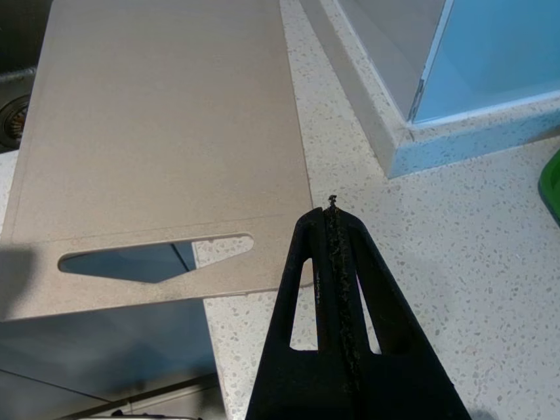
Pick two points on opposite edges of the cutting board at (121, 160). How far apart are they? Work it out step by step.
True size ≈ 23.0 cm
Opposite edges: (18, 160), (303, 160)
Size in pixels = 303 - 18 = 285 px
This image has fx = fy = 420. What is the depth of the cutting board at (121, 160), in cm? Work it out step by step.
Distance = focal length · true size / size in pixels = 420 · 23.0 / 285 = 33.9 cm
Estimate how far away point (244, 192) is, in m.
0.318
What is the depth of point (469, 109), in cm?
31.8
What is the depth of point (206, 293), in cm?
29.7
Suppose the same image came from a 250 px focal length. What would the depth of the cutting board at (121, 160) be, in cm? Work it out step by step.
Distance = focal length · true size / size in pixels = 250 · 23.0 / 285 = 20.2 cm
